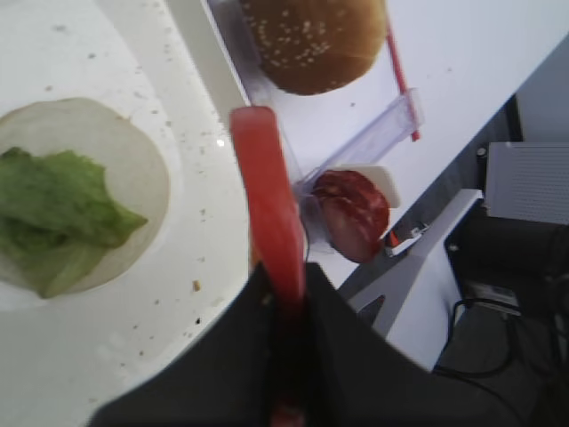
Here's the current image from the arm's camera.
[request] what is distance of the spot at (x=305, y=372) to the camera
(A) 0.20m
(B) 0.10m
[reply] B
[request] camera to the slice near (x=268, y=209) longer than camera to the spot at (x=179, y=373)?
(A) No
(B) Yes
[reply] B
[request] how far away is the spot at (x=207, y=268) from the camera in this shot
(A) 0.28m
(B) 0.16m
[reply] A
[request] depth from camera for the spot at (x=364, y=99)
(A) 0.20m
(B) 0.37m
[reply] B
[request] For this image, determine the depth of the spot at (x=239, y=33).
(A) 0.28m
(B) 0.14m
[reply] A
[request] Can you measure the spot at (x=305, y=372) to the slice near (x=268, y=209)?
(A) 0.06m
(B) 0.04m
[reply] B
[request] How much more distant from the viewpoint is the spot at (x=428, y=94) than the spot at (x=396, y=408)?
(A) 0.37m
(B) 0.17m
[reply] A
